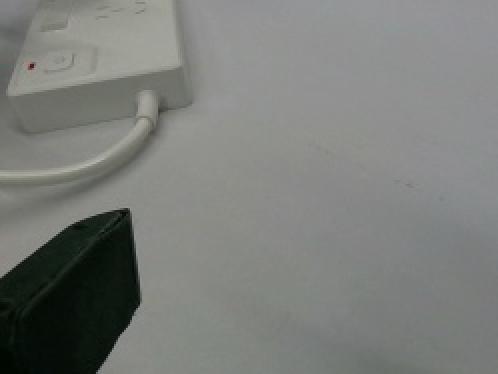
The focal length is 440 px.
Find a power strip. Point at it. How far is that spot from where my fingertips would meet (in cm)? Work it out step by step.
Where the fingertips would meet: at (331, 221), depth ≈ 11.2 cm
Power strip: at (103, 51), depth ≈ 23.0 cm
Ahead = object depth − fingertip depth = 23.0 − 11.2 = 11.8 cm
Right of the fingertips ≈ -11.2 cm
Down from the fingertips ≈ -8.4 cm
Distance = √(ahead² + right² + down²) = √(11.8² + (-11.2)² + (-8.4)²) = 18.3 cm
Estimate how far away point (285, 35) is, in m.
0.285
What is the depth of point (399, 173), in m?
0.194
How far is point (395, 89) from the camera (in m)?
0.239
